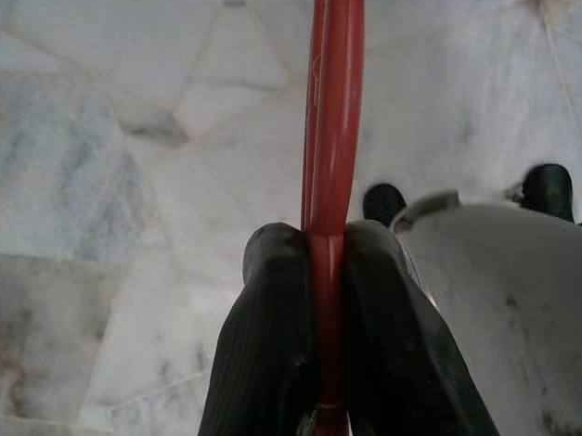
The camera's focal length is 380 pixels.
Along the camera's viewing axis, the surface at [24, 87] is 0.65 m out.
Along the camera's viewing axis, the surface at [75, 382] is 0.71 m out.
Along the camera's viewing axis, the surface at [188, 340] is 0.68 m out.
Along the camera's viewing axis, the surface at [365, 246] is 0.07 m out.
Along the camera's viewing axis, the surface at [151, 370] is 0.69 m out.
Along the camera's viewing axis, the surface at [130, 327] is 0.69 m out.
